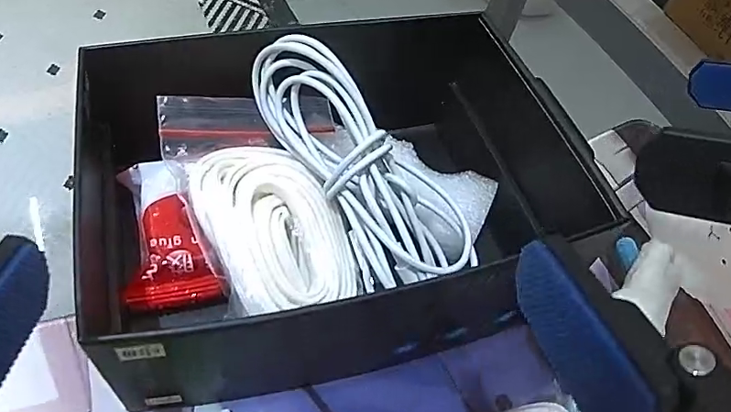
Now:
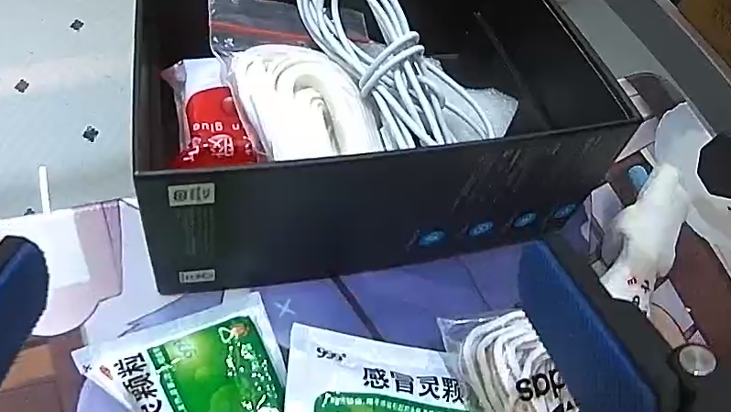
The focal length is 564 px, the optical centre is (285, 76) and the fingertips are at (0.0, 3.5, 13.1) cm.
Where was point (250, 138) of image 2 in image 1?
[208, 257]
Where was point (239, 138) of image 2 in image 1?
[198, 253]
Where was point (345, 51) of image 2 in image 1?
[308, 150]
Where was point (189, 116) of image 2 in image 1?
[146, 229]
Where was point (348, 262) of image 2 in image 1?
[319, 375]
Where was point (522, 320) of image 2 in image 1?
out of view
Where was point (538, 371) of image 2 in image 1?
out of view
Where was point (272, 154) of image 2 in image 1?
[231, 278]
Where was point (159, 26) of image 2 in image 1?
[111, 126]
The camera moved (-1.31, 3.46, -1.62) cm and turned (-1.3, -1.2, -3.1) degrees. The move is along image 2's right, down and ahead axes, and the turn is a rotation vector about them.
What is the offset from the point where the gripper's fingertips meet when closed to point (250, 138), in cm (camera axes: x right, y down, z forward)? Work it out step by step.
Same point in image 1: (208, 257)
Lens distortion: small
Without the rotation = (208, 257) rotated by (1.3, 1.2, 3.1) degrees = (211, 238)
Shift in y = 238 − 138 = 100 px
Pixels from centre = 238 − 76 = 162 px
Depth = (focal length × move down − pixels from centre × move ahead) / shift = (564 × 3.46 − 162 × (-1.62)) / 100 = (1951.44 − (-262.44)) / 100 = 2213.88 / 100 = 22.1 cm
Right of the camera = (x − centre x) × depth / focal length = (250 − 285) × 22.1 / 564 = -1.4 cm
Down from the camera = (y − centre y) × depth / focal length = (138 − 76) × 22.1 / 564 = 2.4 cm
Offset = (right, down, depth) − fingertips = (-1.4, 2.4, 22.1) − (0.0, 3.5, 13.1) = (-1.4, -1.1, 9.0) cm
Is that point where the fingertips would close? no
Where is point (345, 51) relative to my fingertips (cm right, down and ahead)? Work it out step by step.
Same point in image 1: (308, 150)
Lens distortion: small
Without the rotation = (308, 150) rotated by (1.3, 1.2, 3.1) degrees = (316, 139)
Shift in y = 139 − 51 = 88 px
Pixels from centre = 139 − 76 = 63 px
Depth = (focal length × move down − pixels from centre × move ahead) / shift = (564 × 3.46 − 63 × (-1.62)) / 88 = (1951.44 − (-102.06)) / 88 = 2053.5 / 88 = 23.3 cm
Right of the camera = (x − centre x) × depth / focal length = (345 − 285) × 23.3 / 564 = 2.5 cm
Down from the camera = (y − centre y) × depth / focal length = (51 − 76) × 23.3 / 564 = -1.0 cm
Offset = (right, down, depth) − fingertips = (2.5, -1.0, 23.3) − (0.0, 3.5, 13.1) = (2.5, -4.5, 10.2) cm
Is that point where the fingertips would close? no
